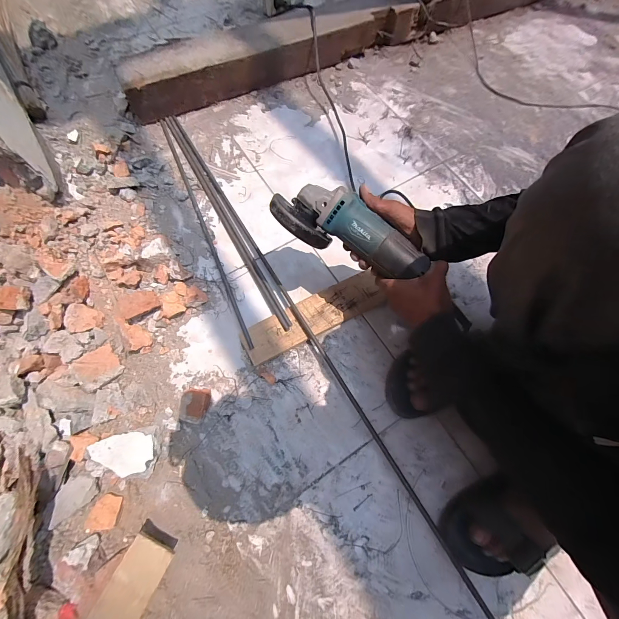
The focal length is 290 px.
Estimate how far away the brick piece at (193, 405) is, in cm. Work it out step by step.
Edge pixels: (195, 388), (195, 423)
Real size ≈ 5.9 cm
Size in pixels = 423 - 388 = 35 px
Distance = focal length × real size / size in pixels = 290 × 5.9 / 35 = 48.9 cm
